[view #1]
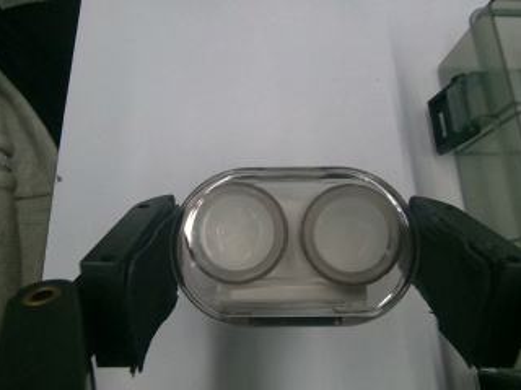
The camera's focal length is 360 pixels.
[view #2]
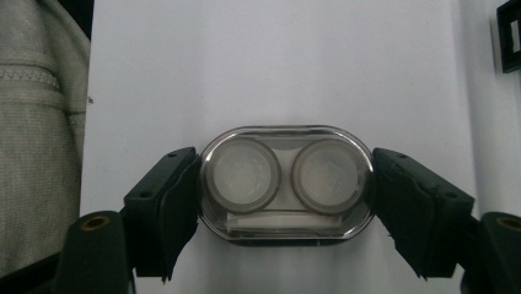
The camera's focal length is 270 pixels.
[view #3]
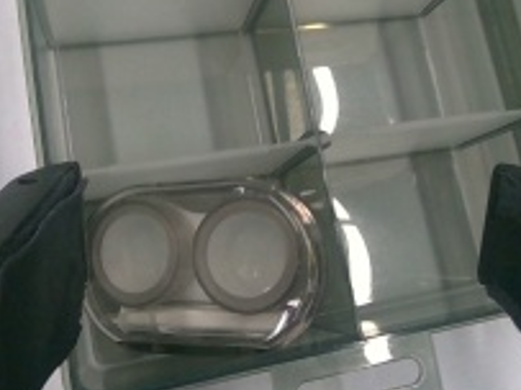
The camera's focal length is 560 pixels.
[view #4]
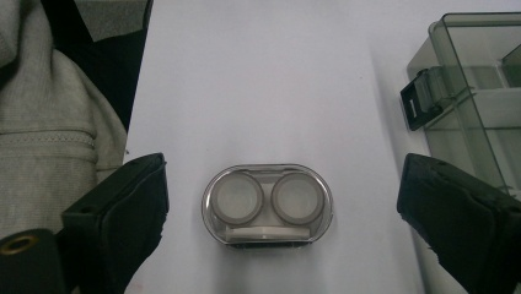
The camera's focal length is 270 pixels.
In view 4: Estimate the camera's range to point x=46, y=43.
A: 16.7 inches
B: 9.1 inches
B: 9.1 inches

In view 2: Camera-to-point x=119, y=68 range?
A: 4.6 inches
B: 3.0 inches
A: 4.6 inches

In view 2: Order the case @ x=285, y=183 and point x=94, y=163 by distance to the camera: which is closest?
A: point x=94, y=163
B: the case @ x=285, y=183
B: the case @ x=285, y=183

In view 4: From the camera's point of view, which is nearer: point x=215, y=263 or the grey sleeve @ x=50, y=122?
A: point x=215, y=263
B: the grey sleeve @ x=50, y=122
A: point x=215, y=263

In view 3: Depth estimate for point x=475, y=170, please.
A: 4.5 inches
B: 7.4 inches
B: 7.4 inches

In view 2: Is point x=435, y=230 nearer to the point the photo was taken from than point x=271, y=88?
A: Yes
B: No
A: Yes

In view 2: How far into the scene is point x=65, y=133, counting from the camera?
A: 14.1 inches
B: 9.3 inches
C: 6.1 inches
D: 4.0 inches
C: 6.1 inches

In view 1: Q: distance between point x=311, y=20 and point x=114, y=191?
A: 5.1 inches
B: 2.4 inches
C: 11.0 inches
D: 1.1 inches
A: 5.1 inches

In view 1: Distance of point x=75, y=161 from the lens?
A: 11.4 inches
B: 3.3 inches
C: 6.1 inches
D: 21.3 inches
C: 6.1 inches

